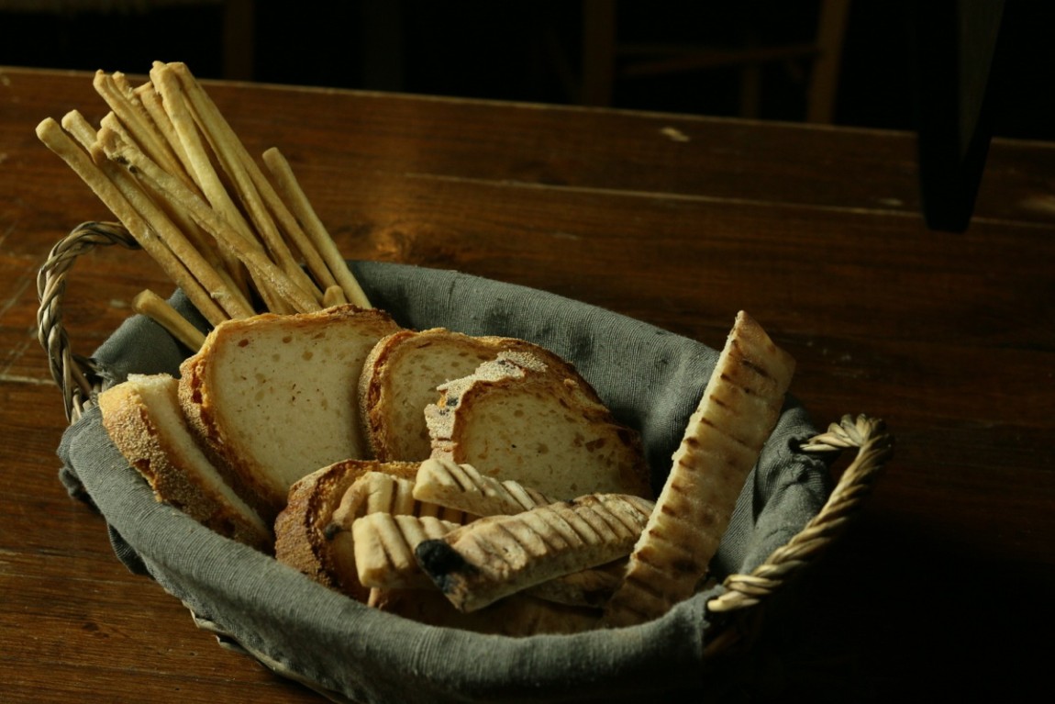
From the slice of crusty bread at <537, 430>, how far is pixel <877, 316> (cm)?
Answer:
28.9 centimeters
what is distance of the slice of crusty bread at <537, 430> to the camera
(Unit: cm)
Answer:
81.5 centimeters
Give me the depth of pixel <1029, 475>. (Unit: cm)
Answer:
89.5 centimeters
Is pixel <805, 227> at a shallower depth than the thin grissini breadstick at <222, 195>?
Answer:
nope
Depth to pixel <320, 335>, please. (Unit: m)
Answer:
0.826 meters
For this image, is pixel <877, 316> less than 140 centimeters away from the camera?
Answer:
yep
